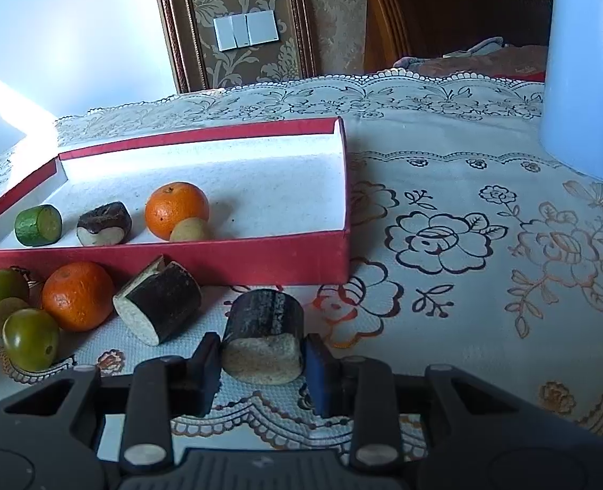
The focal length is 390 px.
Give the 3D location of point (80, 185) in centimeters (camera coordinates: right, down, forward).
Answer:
(-23.5, -6.5, 37.3)

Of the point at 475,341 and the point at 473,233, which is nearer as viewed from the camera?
the point at 475,341

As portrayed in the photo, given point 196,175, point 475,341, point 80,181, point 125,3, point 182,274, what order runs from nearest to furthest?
point 475,341
point 182,274
point 196,175
point 80,181
point 125,3

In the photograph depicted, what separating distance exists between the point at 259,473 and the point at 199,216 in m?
0.207

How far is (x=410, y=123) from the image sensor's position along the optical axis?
40.7 cm

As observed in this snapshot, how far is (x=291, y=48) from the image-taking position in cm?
101.2

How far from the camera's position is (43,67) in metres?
0.732

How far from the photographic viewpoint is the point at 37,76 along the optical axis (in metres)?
0.734

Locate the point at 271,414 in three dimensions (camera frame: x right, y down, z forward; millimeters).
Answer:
(-11, 68, 148)

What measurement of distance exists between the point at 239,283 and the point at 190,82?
833mm

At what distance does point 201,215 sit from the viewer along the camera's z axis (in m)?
0.245

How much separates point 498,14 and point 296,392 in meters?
1.875

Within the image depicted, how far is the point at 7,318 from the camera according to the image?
16.3 cm

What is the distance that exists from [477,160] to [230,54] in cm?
80.9

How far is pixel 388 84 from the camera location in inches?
22.26

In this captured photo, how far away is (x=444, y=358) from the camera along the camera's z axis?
0.525 feet

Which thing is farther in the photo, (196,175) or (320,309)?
(196,175)

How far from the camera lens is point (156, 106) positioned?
0.644 meters

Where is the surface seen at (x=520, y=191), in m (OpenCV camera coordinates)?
(0.170, -0.040, 0.271)

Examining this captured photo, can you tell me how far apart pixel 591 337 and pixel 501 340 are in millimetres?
53

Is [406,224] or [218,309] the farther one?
[406,224]

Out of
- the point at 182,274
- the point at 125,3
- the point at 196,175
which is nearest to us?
the point at 182,274

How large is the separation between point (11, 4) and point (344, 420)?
3.442 feet
